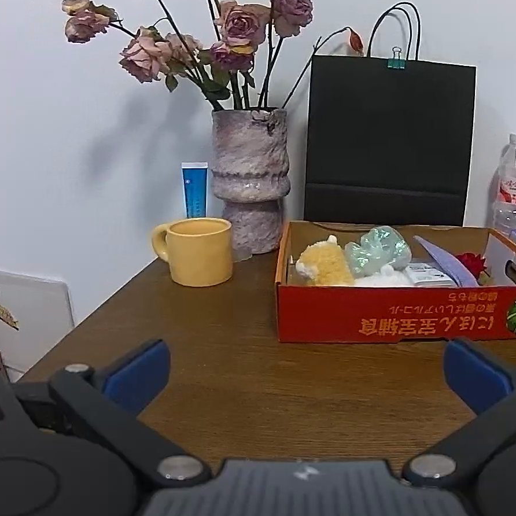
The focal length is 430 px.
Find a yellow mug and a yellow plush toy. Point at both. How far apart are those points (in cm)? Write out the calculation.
Yellow mug: pixel (198, 250), depth ≈ 57.4 cm
Yellow plush toy: pixel (324, 265), depth ≈ 46.9 cm
Gap across the image ≈ 16.7 cm
Depth gap = 57.4 - 46.9 = 10.5 cm
Distance = √(gap across the image² + depth gap²) = √(16.7² + 10.5²) = 19.7 cm
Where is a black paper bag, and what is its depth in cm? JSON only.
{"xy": [390, 142], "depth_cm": 63.1}
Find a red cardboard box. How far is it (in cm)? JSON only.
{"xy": [418, 318], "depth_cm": 44.6}
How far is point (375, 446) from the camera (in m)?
0.31
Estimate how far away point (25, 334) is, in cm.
99.6
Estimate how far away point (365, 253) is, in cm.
49.8
